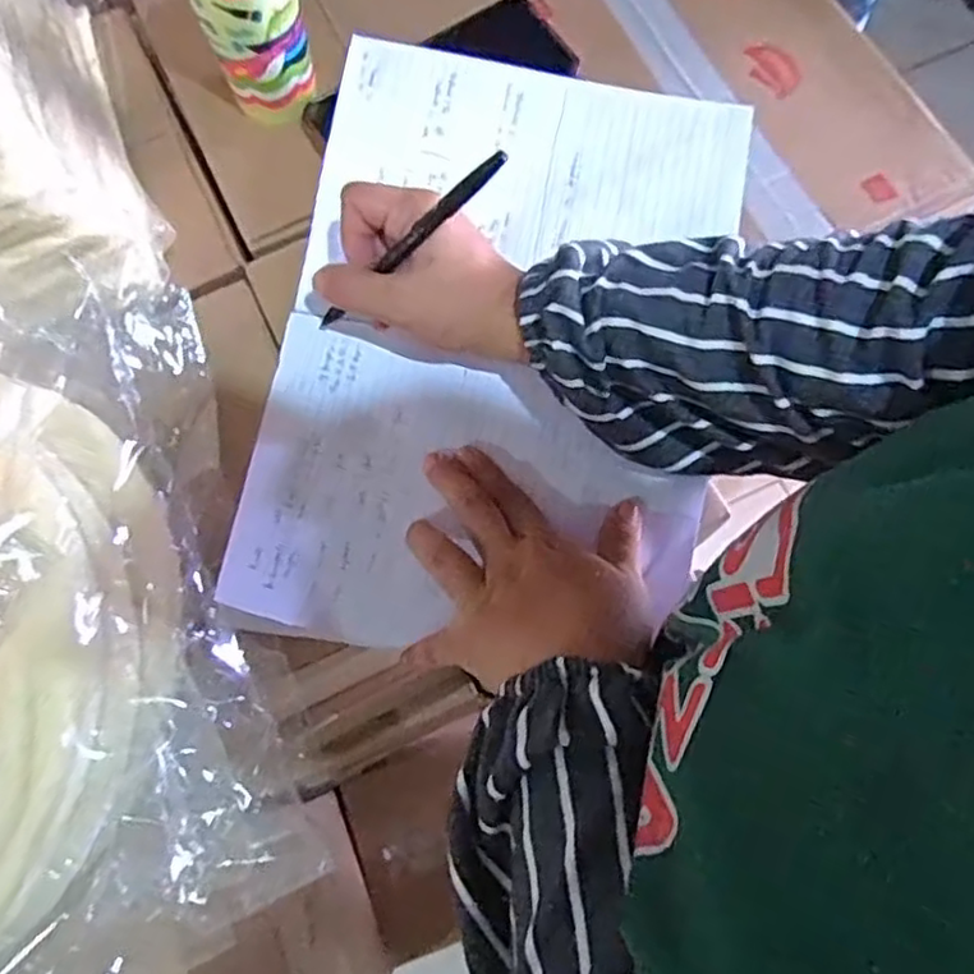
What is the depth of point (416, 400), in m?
0.422
